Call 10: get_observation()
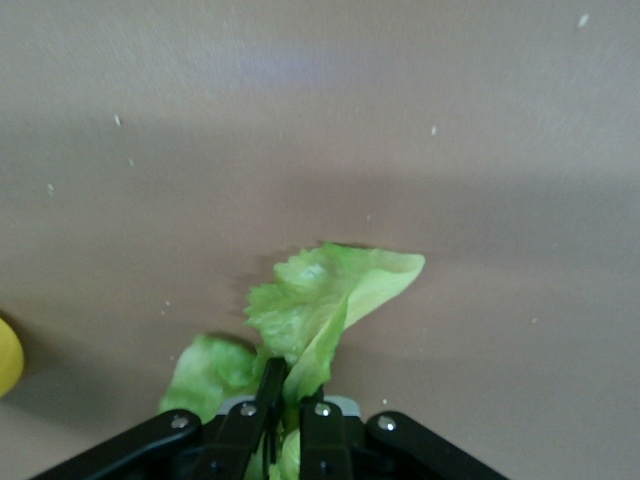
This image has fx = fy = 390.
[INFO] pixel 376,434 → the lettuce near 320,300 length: 0.055 m
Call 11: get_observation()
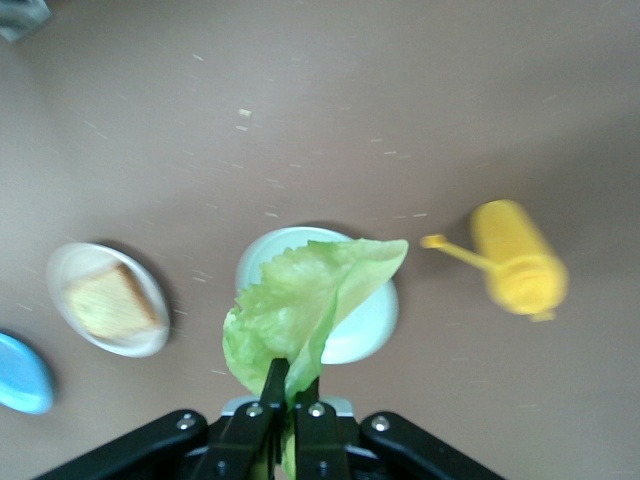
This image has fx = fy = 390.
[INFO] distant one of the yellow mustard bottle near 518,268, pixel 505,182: pixel 505,182
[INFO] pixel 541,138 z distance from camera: 0.371 m
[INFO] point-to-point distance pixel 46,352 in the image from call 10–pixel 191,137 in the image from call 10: 0.120 m
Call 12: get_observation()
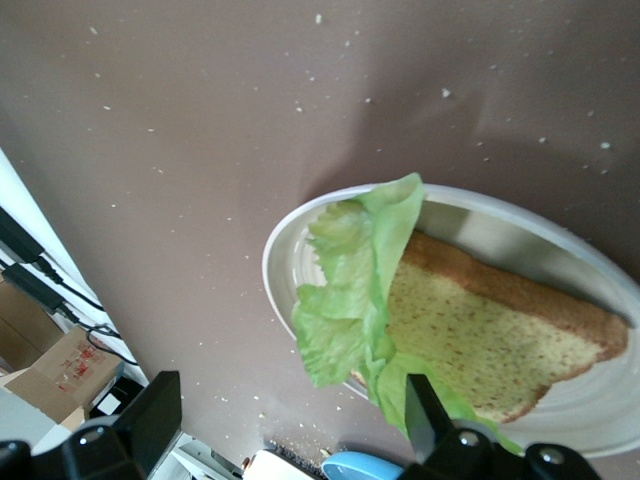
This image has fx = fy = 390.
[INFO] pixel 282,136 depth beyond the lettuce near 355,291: 0.026 m
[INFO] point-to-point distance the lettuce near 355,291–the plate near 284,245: 0.062 m
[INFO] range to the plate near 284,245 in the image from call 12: 0.207 m
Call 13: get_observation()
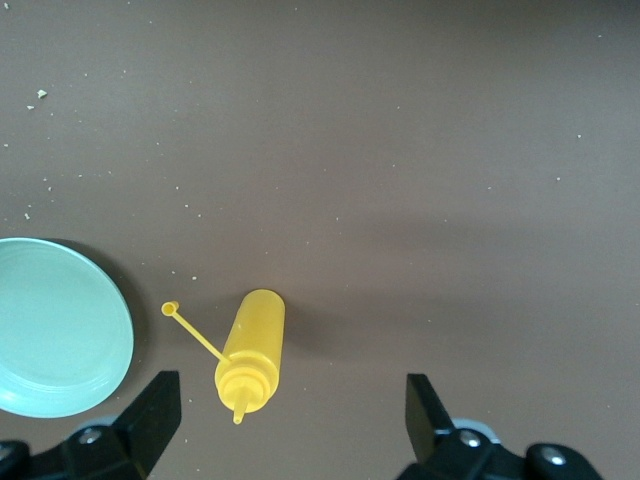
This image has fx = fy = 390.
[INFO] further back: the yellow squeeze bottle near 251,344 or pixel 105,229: pixel 105,229
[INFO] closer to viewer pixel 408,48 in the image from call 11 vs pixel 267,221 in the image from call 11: pixel 408,48 in the image from call 11
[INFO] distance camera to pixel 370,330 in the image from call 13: 0.429 m
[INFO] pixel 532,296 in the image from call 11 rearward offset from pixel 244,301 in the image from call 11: 0.120 m
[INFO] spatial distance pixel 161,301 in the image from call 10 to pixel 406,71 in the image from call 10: 0.130 m
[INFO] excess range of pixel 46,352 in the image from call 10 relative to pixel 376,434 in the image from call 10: 0.067 m
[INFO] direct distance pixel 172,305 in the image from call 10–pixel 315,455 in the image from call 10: 0.096 m
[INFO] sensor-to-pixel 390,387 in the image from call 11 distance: 0.544 m
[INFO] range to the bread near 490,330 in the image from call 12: 0.172 m
